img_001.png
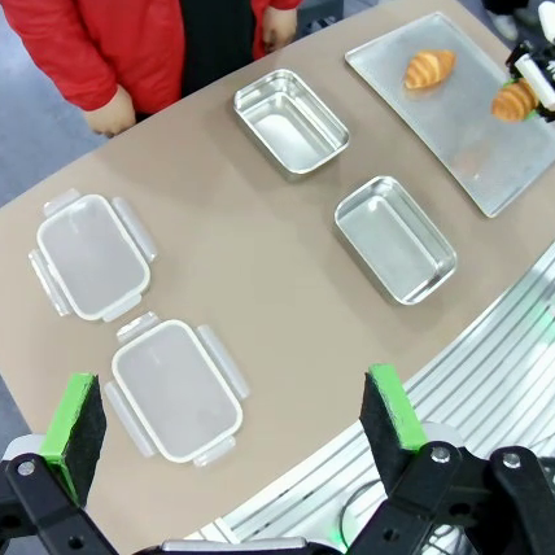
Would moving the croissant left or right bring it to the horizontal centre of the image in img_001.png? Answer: left
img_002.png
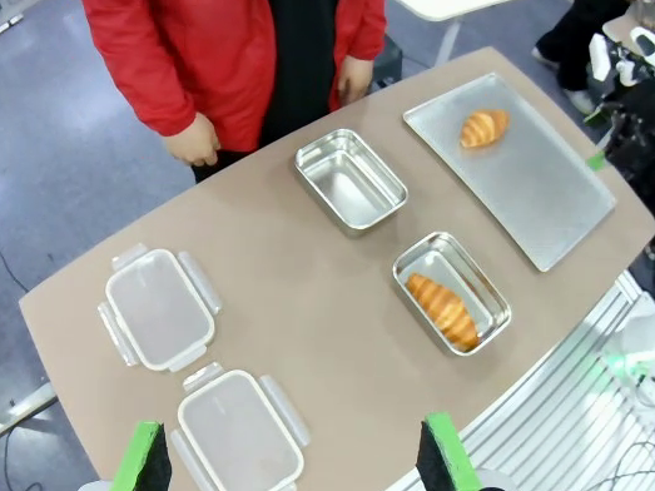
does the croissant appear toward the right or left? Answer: right
